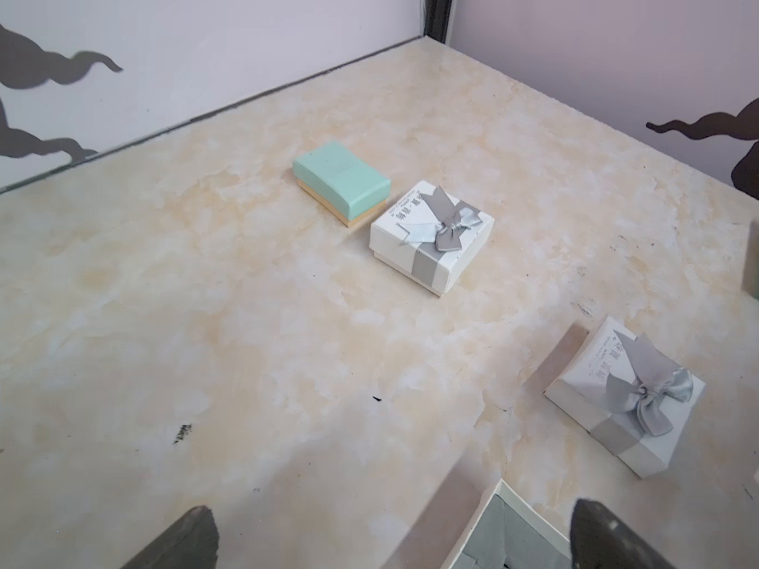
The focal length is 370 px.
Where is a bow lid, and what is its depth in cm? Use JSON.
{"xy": [624, 396], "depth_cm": 23.7}
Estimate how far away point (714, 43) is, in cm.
43.5
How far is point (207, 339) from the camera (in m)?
0.264
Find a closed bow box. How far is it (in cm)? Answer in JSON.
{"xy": [431, 236], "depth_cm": 28.7}
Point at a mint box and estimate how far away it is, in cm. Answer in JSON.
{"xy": [343, 181], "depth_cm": 33.0}
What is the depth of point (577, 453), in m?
0.244
